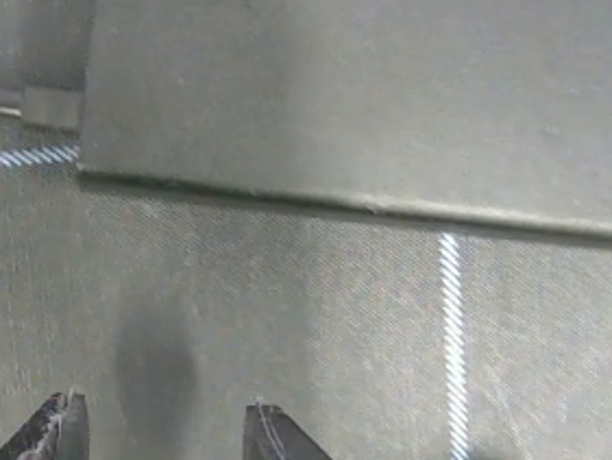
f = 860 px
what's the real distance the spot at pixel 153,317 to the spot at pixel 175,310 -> 0.5 centimeters.
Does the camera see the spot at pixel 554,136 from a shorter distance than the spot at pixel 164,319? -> Yes.
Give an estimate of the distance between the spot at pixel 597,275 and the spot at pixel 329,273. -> 5.6 centimeters.
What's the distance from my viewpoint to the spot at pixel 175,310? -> 17.3 centimeters.
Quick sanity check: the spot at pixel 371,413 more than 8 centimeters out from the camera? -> Yes.
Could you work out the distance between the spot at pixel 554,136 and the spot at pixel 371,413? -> 6.8 centimeters.
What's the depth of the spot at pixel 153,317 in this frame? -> 17.2 centimeters.
